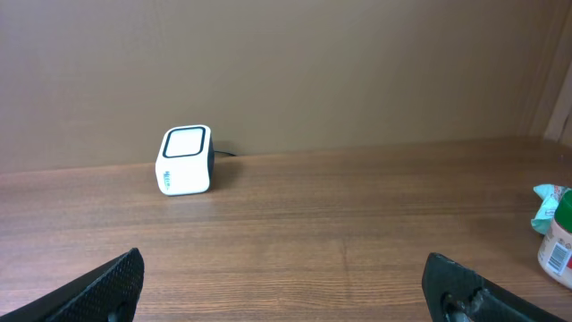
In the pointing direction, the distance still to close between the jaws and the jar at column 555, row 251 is 158 mm.
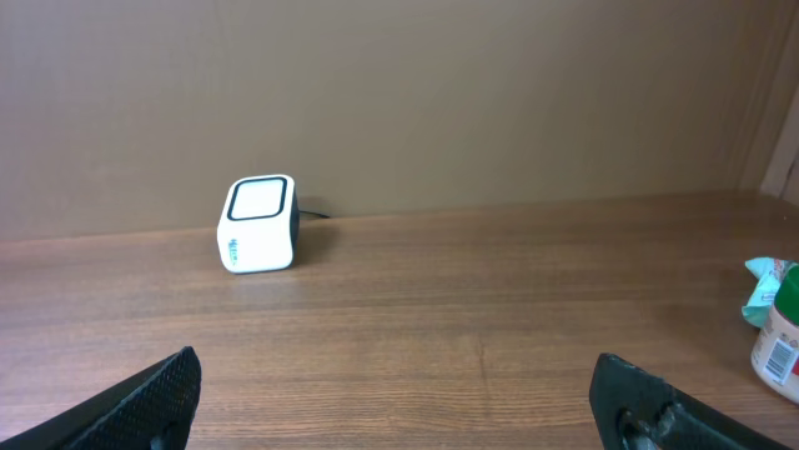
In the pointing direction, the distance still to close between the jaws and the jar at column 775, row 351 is 158 mm.
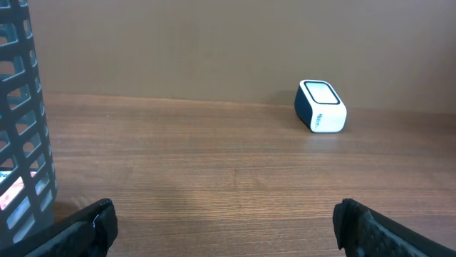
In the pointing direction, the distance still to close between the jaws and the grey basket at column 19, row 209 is 76 mm.
